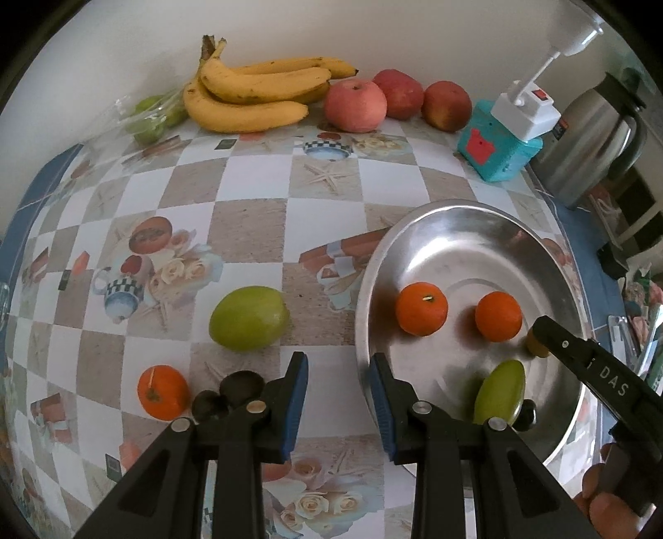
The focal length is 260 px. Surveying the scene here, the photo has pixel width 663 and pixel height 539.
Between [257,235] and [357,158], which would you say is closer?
[257,235]

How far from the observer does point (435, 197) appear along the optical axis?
0.223 meters

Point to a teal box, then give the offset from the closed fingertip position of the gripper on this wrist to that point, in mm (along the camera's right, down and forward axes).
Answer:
(497,149), offset (180, -192, 77)

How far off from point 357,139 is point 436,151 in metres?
0.099

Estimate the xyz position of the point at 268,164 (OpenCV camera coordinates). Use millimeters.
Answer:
(-64, -122, 216)

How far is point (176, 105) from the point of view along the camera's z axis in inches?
8.23

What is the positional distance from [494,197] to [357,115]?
0.179m

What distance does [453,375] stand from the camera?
0.539 ft

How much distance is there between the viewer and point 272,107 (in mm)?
216

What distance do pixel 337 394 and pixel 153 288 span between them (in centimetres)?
16.1

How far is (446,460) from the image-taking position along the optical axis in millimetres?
52

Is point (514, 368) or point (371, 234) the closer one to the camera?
point (514, 368)

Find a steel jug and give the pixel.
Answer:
(593, 137)

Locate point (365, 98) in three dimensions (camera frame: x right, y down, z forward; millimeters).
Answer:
(31, -201, 207)

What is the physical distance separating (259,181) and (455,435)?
22.9cm

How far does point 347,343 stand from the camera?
16.7cm

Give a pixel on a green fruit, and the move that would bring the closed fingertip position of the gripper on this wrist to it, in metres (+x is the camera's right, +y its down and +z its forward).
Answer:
(499, 392), offset (0.108, 0.031, 0.003)

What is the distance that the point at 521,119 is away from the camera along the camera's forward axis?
5.91 inches

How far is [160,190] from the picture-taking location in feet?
0.648

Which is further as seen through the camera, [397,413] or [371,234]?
[371,234]
